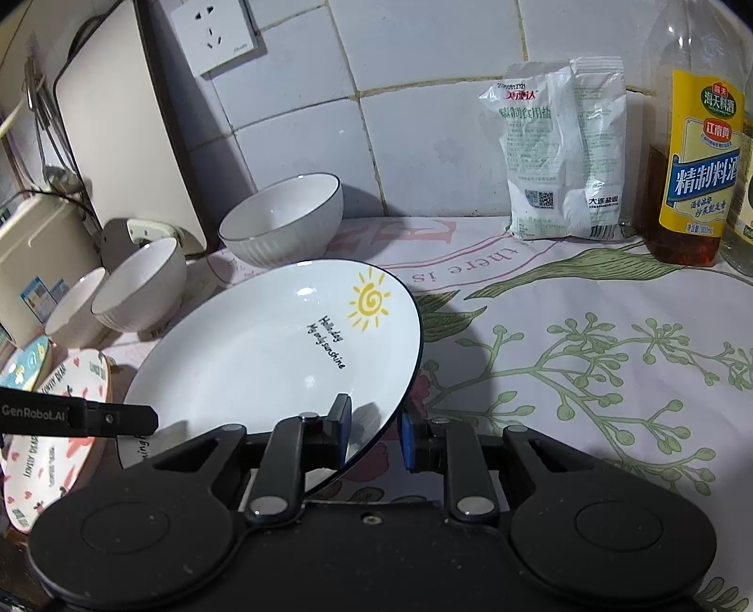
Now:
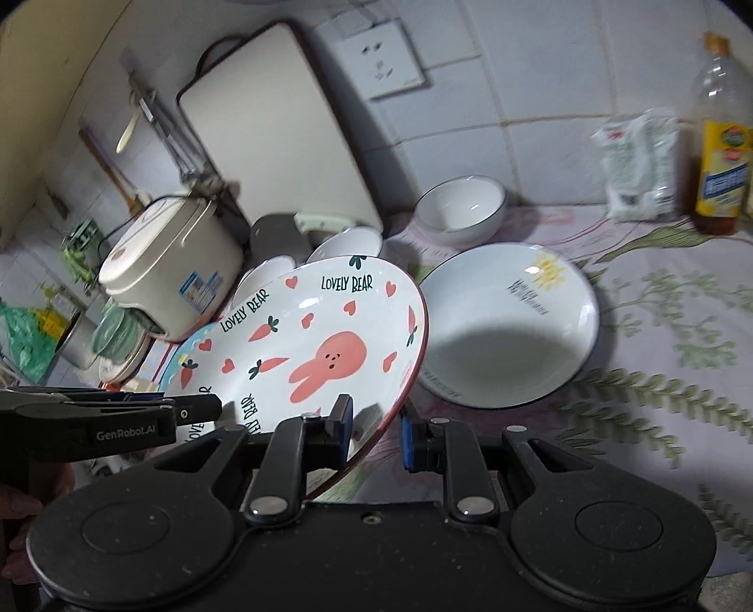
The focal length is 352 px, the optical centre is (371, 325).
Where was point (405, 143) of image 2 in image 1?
[239, 132]
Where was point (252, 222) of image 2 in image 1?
[102, 227]
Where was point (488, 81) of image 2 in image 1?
[335, 37]
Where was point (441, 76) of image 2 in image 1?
[276, 37]
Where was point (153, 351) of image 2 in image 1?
[13, 357]
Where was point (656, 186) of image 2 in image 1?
[590, 179]
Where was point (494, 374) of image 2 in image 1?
hidden
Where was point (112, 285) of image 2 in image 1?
out of view
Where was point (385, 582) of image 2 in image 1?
on the gripper
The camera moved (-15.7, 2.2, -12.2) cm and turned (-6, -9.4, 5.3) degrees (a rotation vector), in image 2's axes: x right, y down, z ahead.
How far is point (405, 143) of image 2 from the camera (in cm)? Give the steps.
In image 1: (239, 132)
Lens distortion: too large to triangulate
Depth by eye ≈ 43.6 cm
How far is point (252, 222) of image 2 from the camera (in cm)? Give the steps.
In image 1: (102, 227)
Lens distortion: too large to triangulate
Depth by eye ≈ 60.4 cm
